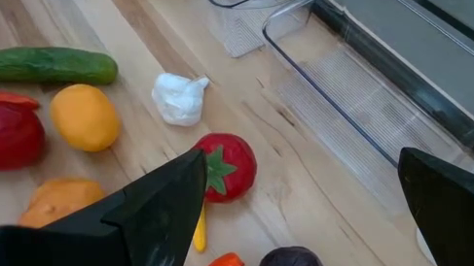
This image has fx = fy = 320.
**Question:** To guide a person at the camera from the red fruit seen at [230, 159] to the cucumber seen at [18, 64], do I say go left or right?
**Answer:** left

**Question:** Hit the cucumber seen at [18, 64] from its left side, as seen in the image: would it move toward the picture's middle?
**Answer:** yes

